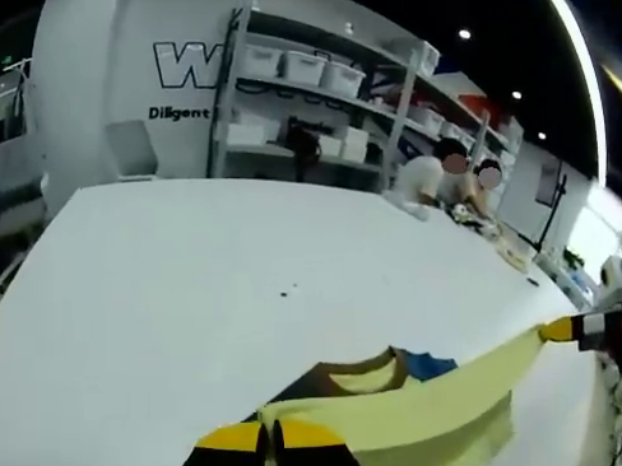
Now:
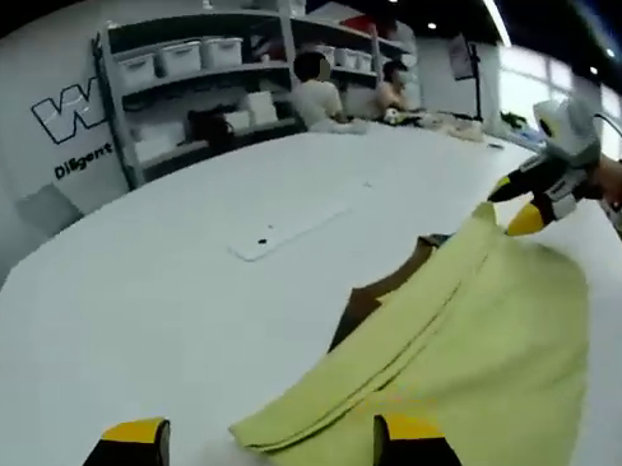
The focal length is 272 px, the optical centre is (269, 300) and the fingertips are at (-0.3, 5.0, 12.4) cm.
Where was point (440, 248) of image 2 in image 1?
[398, 361]
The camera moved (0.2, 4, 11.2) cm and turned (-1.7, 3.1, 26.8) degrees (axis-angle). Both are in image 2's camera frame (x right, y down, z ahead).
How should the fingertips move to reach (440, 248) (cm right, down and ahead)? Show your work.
Match in image 1: (398, 361)
Lens distortion: too large to triangulate
Depth by eye ≈ 23.2 cm
Right of the camera ≈ 17.2 cm
Down from the camera ≈ -5.3 cm
From the fingertips = (right, down, depth) - fingertips = (17.2, -5.3, 23.2) - (-0.3, 5.0, 12.4) = (17.5, -10.3, 10.8) cm
Would the fingertips close on that exact spot? no
